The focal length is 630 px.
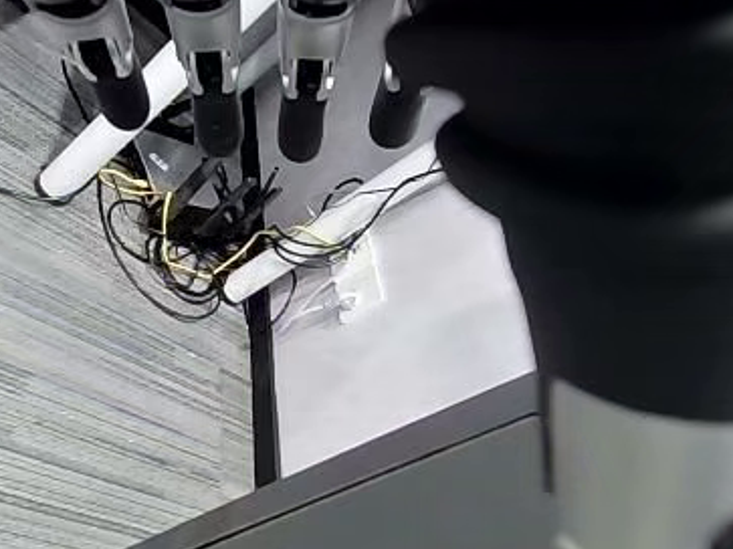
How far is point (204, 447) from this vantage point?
33.39 inches

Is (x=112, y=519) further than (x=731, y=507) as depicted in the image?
Yes

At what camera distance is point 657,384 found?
0.235 ft

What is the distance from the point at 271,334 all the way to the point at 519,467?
800 millimetres

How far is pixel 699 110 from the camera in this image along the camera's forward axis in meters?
0.053

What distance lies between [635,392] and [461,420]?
0.209 metres

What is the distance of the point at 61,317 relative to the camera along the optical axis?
75.8 cm

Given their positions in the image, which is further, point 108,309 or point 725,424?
point 108,309

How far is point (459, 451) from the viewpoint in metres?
0.266

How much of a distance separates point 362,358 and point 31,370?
439mm

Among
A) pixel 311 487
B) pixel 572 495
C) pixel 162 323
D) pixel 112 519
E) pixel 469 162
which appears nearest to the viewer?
pixel 469 162

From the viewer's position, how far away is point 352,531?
0.274 meters

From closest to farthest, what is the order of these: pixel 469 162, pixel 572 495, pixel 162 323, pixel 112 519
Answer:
pixel 469 162
pixel 572 495
pixel 112 519
pixel 162 323

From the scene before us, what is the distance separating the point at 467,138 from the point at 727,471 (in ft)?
0.154

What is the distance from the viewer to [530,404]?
10.39 inches

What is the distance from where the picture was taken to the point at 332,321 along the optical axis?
0.966 m

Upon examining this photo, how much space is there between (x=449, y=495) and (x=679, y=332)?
20.8 cm

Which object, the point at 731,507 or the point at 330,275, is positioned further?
the point at 330,275

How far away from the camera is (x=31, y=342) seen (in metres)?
0.711

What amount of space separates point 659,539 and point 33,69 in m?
1.054

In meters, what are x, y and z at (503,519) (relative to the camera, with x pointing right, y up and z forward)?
(0.048, -0.088, 0.243)

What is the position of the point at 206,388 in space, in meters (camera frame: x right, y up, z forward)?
(-0.232, -0.167, 0.901)

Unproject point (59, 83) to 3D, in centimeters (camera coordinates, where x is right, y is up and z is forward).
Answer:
(-49.5, 30.8, 94.5)
